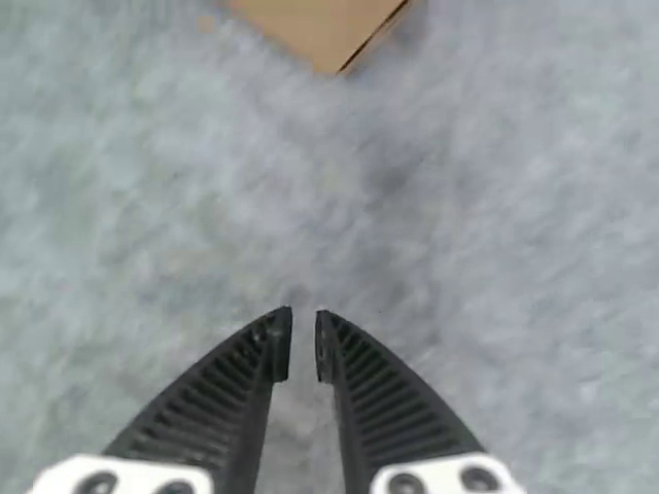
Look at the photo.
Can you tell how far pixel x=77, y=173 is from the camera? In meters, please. about 0.130 meters
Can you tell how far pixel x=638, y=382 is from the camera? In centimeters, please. about 20.1 centimeters
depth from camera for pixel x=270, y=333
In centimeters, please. about 11.9 centimeters
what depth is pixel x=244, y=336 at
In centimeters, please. about 11.6 centimeters
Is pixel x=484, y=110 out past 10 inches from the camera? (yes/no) no
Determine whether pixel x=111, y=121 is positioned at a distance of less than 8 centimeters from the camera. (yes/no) no
